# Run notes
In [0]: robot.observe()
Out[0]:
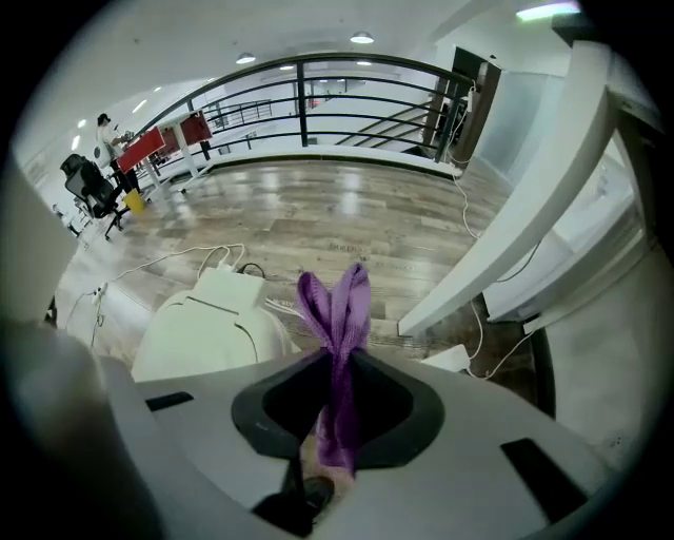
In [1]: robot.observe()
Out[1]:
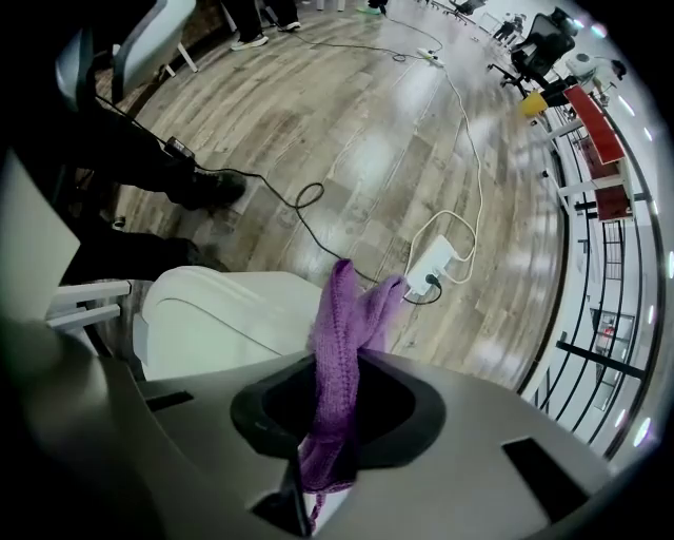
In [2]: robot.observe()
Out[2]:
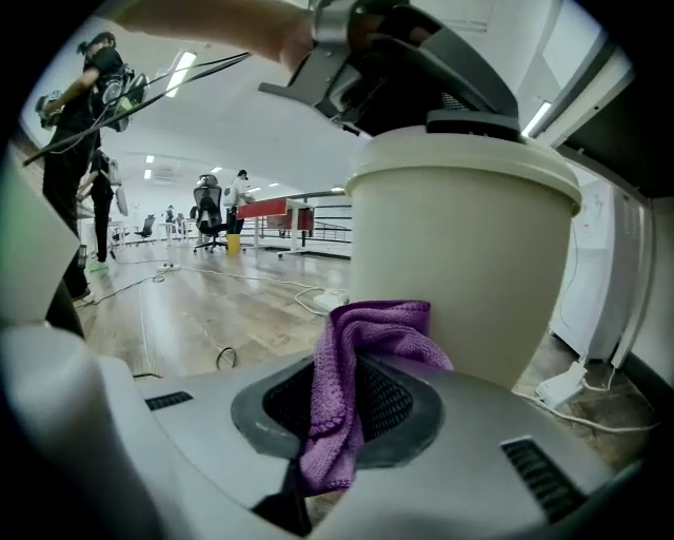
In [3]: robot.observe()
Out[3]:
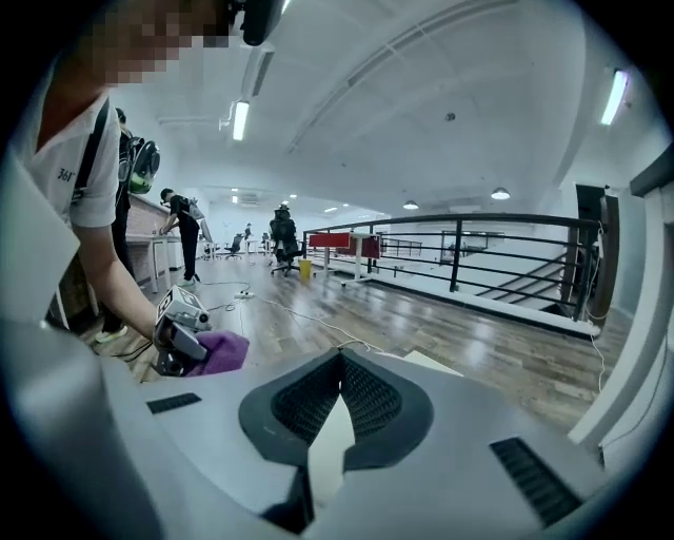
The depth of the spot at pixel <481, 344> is 79.1cm.
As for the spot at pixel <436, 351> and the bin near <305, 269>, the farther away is the bin near <305, 269>.
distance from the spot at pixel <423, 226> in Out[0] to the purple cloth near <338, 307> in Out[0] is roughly 93.3cm
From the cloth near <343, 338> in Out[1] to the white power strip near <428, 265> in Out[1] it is 51.9cm.
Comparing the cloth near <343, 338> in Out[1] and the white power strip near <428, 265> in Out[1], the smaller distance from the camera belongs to the cloth.
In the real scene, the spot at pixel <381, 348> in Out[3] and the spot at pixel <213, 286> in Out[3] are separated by 233.7cm, point to point.
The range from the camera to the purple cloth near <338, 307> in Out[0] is 11.2cm.
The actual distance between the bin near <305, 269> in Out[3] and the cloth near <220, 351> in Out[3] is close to 269.5cm.
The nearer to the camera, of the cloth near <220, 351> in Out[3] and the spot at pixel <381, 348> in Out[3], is the cloth near <220, 351> in Out[3].
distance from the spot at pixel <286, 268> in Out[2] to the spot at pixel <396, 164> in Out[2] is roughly 142.8cm
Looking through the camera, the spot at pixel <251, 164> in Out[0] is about 142.9cm away.
